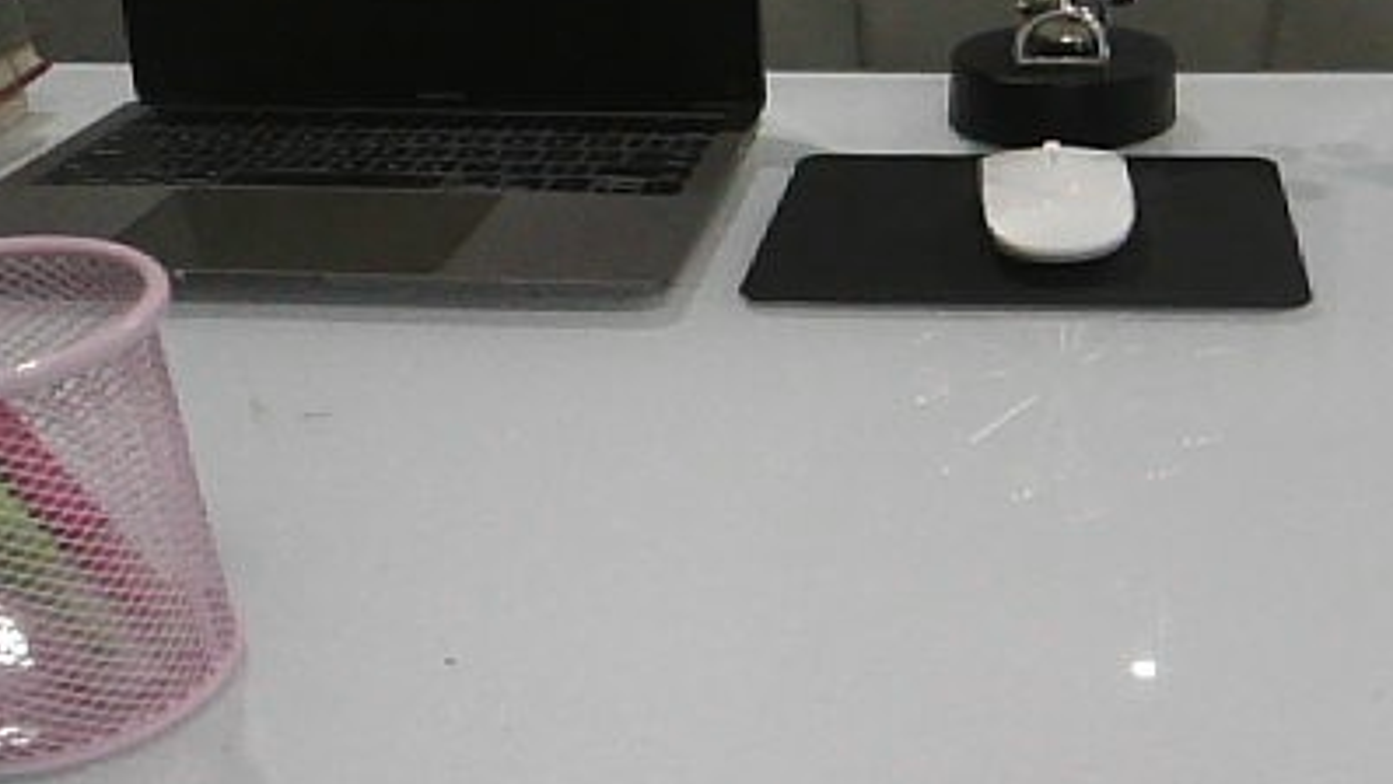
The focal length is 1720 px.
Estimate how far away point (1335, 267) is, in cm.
64.9
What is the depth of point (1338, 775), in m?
0.391
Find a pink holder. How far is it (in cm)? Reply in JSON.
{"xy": [12, 530], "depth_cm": 37.2}
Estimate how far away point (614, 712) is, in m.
0.415
